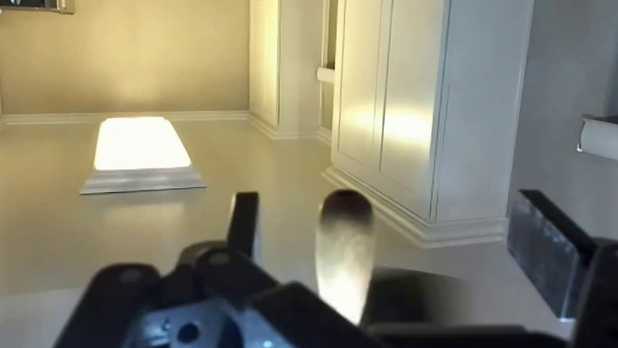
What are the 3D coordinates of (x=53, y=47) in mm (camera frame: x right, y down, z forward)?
(-1666, -826, 3321)

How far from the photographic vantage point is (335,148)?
8.180ft

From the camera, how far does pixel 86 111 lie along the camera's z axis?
3.488 metres

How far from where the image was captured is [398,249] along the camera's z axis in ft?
5.679

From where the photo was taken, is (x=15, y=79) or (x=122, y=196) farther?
(x=15, y=79)

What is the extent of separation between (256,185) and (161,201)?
1.487 feet

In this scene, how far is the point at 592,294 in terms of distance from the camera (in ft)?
0.329

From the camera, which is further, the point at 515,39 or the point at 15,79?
the point at 15,79

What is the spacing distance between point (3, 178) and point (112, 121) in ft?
3.315

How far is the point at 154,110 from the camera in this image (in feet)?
11.933

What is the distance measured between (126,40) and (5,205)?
1801 mm

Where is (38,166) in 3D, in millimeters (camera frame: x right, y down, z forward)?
(-1324, -36, 2491)

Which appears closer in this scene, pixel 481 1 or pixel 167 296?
pixel 167 296

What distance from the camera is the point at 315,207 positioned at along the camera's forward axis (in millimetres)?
2121

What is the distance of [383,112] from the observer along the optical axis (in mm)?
2008

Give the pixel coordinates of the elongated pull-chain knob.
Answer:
(345,251)

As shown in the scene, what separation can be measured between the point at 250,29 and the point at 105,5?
980mm

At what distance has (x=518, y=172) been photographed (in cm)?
177.4
